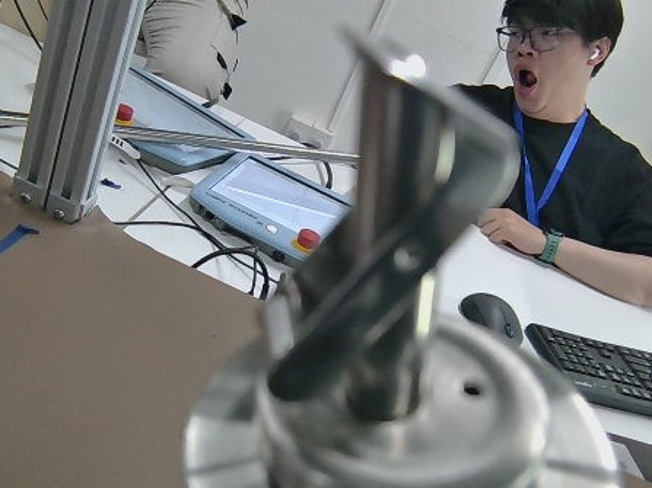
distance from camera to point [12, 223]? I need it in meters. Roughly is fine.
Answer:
0.56 metres.
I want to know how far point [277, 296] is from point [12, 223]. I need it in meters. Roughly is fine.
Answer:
0.47 metres
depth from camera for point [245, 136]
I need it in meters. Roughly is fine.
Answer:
Roughly 1.12 metres from the viewpoint.
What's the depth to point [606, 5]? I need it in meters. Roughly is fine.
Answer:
That's 1.19 metres.
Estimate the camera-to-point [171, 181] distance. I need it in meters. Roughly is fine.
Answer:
0.95 metres.
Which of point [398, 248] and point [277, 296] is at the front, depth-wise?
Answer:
Point [398, 248], I think.
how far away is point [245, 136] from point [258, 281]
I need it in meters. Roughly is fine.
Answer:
0.39 metres
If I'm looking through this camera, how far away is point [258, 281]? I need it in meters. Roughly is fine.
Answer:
That's 0.80 metres.
